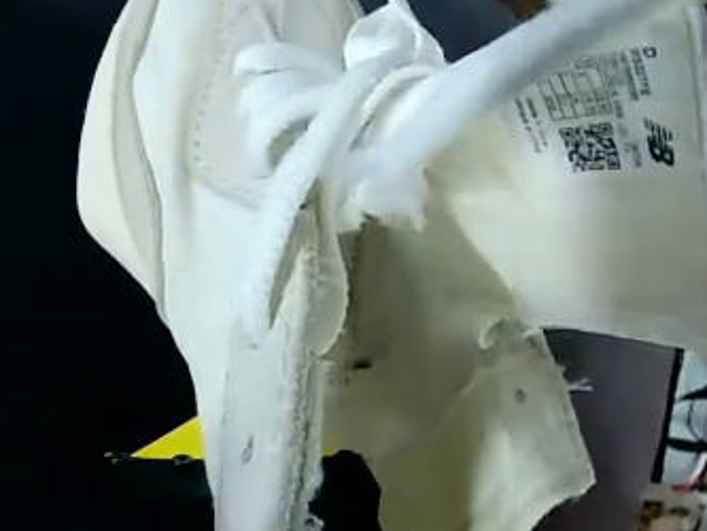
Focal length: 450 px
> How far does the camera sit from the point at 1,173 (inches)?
It's roughly 5.7 inches from the lens.
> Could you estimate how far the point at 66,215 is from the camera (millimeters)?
160 millimeters from the camera.
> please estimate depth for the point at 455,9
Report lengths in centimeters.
Around 34.8 centimeters.
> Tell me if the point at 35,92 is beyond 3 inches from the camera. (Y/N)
Y.
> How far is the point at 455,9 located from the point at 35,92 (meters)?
About 0.341 meters.
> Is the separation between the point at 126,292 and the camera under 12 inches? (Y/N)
Y.
